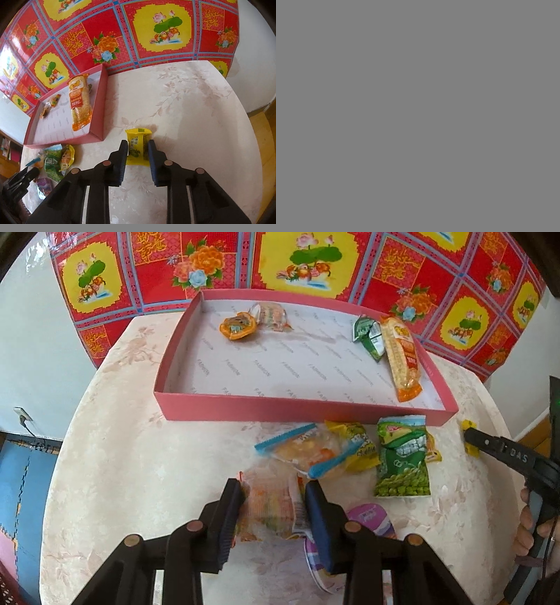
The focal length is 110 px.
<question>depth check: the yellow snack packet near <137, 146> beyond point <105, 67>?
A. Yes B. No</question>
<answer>B.</answer>
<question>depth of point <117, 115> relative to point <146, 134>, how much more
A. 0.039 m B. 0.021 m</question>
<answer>A.</answer>
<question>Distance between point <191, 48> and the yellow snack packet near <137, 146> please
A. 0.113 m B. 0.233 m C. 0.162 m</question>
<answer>B.</answer>
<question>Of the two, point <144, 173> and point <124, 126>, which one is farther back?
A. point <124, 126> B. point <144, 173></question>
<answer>A.</answer>
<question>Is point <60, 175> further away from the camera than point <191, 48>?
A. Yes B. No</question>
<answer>B.</answer>
